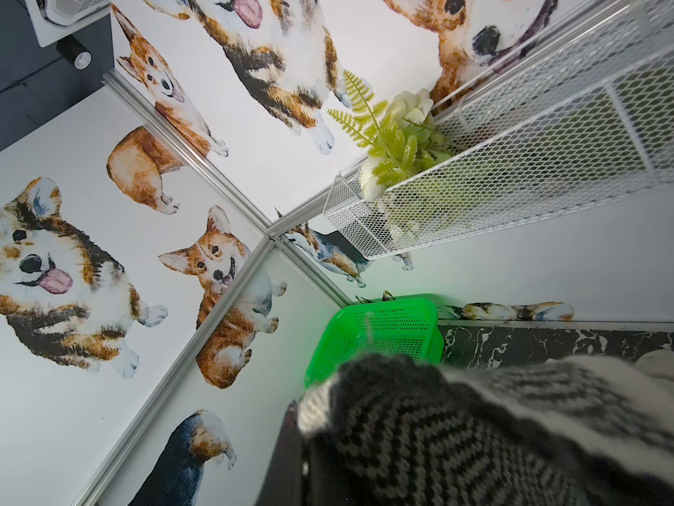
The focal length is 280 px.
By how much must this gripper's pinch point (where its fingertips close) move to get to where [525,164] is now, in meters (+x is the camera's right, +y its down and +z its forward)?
(0.174, -0.125, 0.175)

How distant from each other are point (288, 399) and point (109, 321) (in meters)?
0.490

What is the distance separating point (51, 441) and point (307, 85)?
0.770m

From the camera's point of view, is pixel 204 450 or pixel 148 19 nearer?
pixel 148 19

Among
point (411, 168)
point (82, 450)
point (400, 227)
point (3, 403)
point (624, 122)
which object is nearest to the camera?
point (624, 122)

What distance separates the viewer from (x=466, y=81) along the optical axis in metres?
0.366

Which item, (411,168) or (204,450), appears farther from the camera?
(204,450)

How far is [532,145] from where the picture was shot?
253 mm

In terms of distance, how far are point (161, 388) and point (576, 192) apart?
2.507 feet

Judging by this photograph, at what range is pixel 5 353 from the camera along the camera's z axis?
463 millimetres

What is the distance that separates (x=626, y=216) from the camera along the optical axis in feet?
1.301

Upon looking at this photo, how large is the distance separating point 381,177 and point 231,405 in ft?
2.163

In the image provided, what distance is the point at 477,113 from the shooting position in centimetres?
35.0

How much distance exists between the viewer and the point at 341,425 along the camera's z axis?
0.078 meters

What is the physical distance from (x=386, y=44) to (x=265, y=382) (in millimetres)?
748

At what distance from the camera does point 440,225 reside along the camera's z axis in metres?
0.364

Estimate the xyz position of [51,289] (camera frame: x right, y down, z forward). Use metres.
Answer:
(-0.581, 0.068, 0.517)

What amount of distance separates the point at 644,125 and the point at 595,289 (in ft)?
1.203

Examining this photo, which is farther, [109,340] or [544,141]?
[109,340]

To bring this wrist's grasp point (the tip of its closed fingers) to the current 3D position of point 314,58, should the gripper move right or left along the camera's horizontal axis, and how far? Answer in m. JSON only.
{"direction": "left", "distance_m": 0.028}

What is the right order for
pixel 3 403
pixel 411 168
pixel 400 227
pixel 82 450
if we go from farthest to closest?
pixel 82 450 → pixel 3 403 → pixel 400 227 → pixel 411 168

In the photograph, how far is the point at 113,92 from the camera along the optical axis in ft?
2.134

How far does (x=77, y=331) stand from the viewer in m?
0.532

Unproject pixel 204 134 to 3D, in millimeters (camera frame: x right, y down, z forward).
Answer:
(-330, -272, 671)

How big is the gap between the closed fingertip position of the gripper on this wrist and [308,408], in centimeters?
1.5

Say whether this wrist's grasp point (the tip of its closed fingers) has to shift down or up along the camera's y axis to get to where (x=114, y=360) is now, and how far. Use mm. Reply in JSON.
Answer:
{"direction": "down", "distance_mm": 165}

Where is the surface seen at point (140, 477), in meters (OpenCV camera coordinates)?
(-0.420, 0.446, 0.558)
